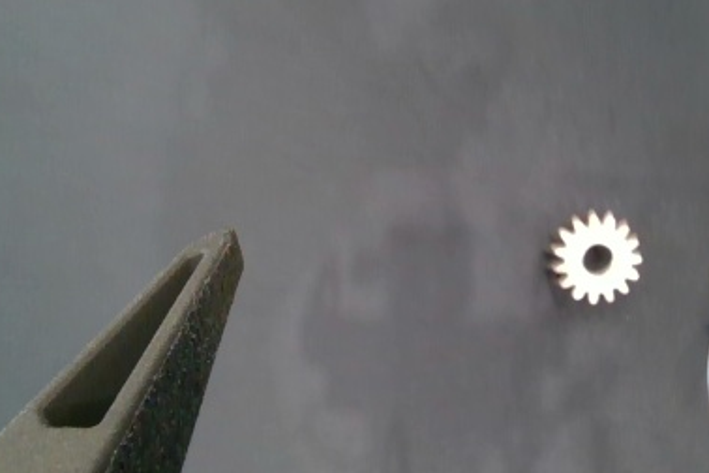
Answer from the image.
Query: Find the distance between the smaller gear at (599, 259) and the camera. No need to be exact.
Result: ~29 centimeters
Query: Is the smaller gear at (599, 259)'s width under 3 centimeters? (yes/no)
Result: no
